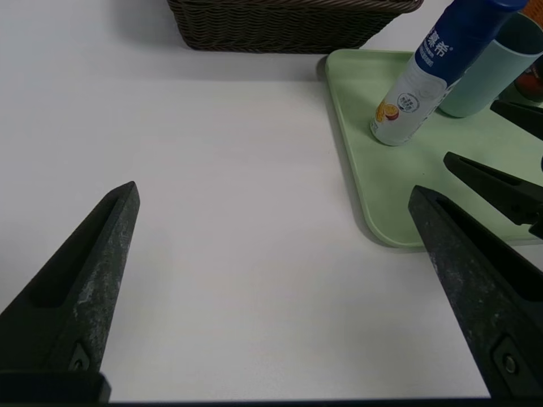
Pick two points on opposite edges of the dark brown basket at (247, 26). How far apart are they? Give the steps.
True size ≈ 23.9 cm
Opposite edges: (178, 26), (384, 26)
Size in pixels = 384 - 178 = 206 px
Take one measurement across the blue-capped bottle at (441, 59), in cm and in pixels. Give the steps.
True size ≈ 4.7 cm
Opposite edges: (422, 43), (461, 77)
Size in pixels = sqrt((461 - 422)^2 + (77 - 43)^2) = 52 px
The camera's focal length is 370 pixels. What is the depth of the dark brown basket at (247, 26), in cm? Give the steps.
Depth = focal length * true size / size in pixels = 370 * 23.9 / 206 = 42.9 cm
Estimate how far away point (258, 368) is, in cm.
29.3
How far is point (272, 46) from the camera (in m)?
0.449
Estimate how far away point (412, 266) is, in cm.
35.2
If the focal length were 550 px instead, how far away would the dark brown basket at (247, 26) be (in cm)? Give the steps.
Depth = focal length * true size / size in pixels = 550 * 23.9 / 206 = 63.8 cm
